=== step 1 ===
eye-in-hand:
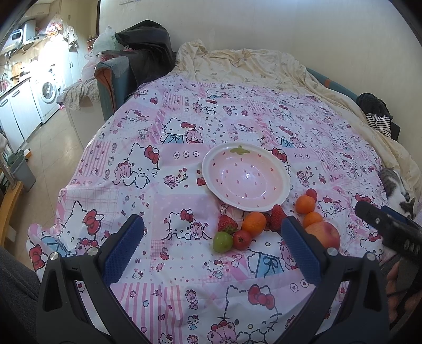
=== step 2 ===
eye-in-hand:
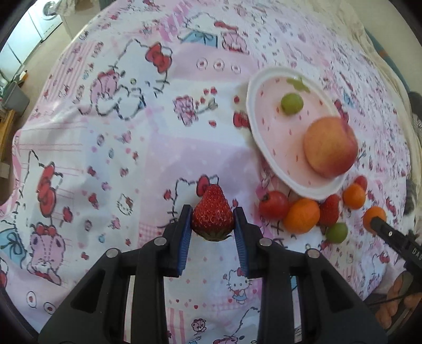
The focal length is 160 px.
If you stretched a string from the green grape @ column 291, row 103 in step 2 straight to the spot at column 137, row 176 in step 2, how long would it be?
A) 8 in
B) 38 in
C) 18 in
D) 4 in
A)
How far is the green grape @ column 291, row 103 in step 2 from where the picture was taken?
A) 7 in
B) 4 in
A)
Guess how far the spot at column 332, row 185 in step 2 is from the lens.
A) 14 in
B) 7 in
B)
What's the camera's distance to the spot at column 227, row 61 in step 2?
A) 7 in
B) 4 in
A)
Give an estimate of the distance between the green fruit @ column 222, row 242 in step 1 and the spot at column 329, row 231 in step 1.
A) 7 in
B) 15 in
A)
